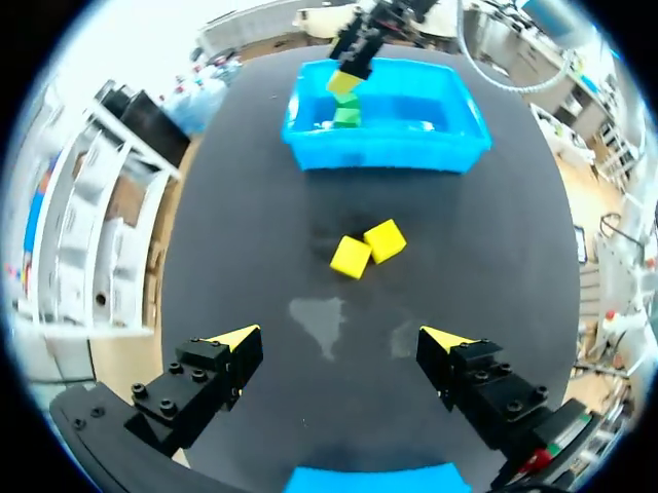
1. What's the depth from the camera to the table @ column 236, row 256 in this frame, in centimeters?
Looks like 24.8cm.
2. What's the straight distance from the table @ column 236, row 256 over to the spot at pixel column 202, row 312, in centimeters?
I get 9.3cm.
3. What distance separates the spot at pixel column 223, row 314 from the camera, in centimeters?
Somewhere near 23.4cm.
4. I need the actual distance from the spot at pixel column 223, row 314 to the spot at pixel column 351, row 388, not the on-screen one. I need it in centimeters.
~17.5cm
